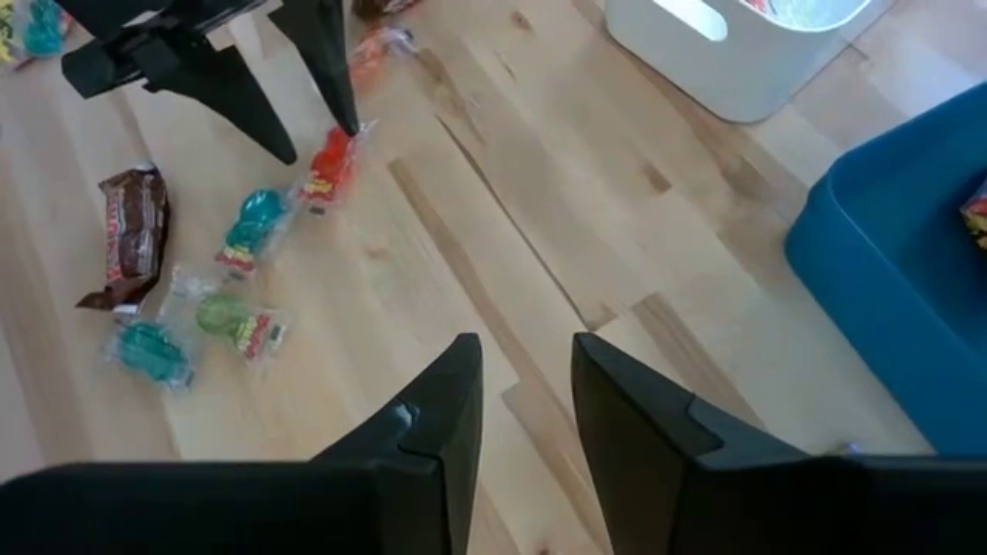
> I need to know whether the blue tray at pixel (869, 256) is less than 20 cm from the hand's fingertips.
Yes
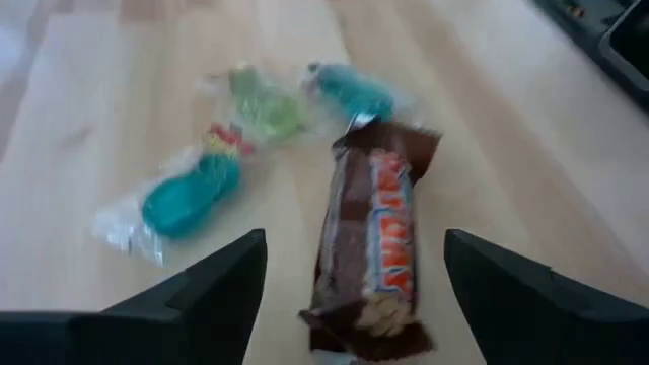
> I need to know whether the teal candy at pixel (176, 207) is less than 5 cm from the hand's fingertips.
No
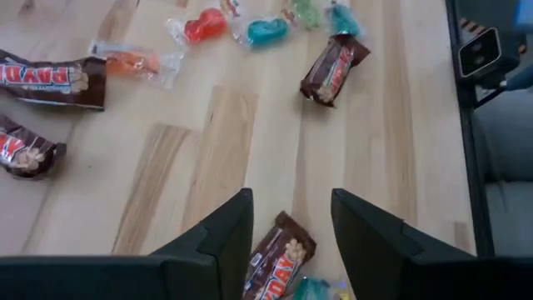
> I need to know whether the PayDay bar at pixel (58, 83) is less than 50 cm from the hand's fingertips.
Yes
